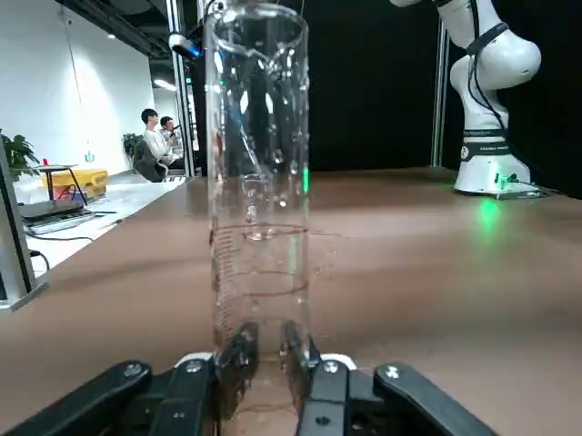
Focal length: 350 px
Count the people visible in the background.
There are two people visible in the background.
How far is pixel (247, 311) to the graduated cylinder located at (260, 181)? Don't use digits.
four centimetres
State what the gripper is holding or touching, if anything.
The gripper is holding a clear, cylindrical container with markings on its side.
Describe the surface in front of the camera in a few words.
A flat brown tabletop
